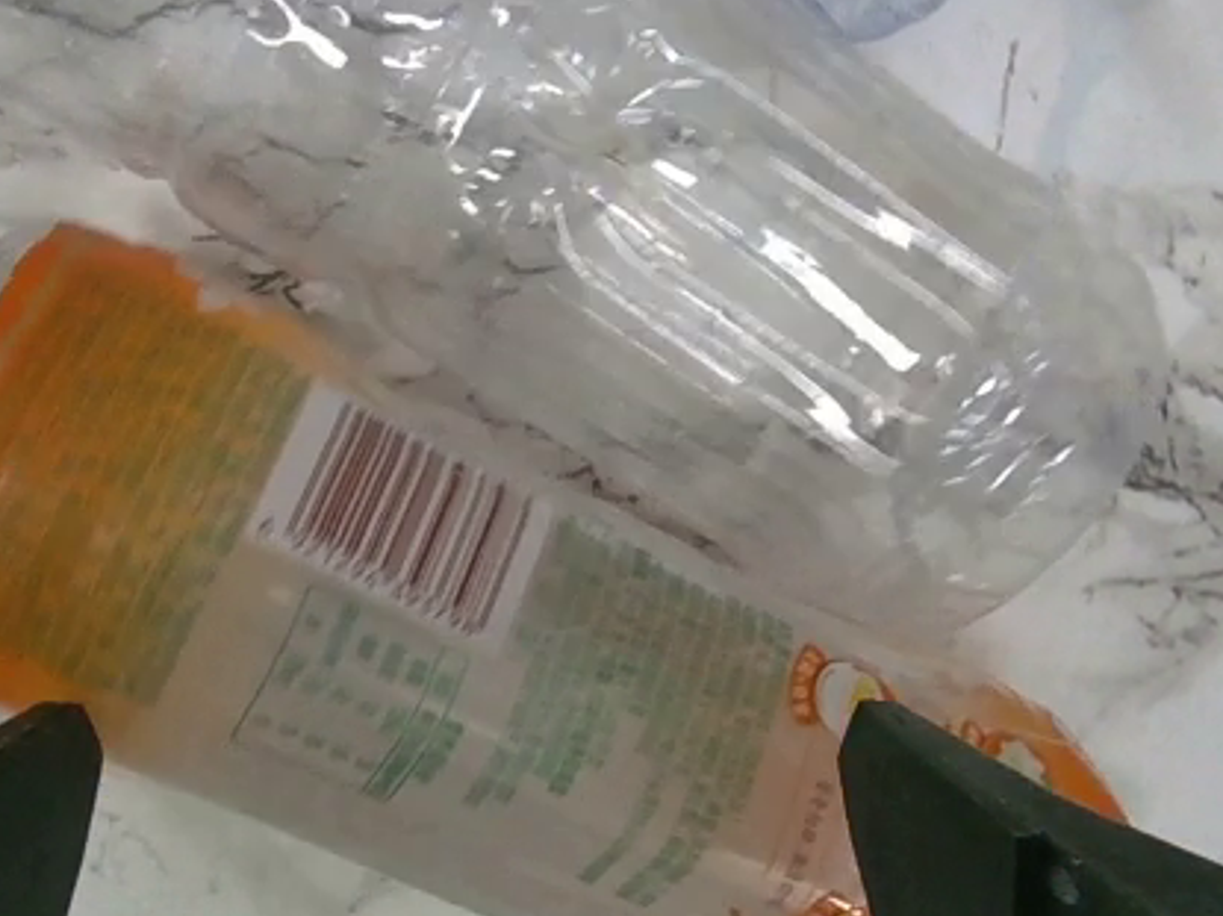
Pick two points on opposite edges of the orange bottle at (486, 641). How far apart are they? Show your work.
Actual span: about 5.4 cm
Edges: (373, 863), (562, 494)
Apparent span = sqrt((562 - 373)^2 + (863 - 494)^2) = 415 px
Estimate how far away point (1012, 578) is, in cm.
22.5
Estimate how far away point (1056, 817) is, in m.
0.10
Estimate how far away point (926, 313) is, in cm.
21.1
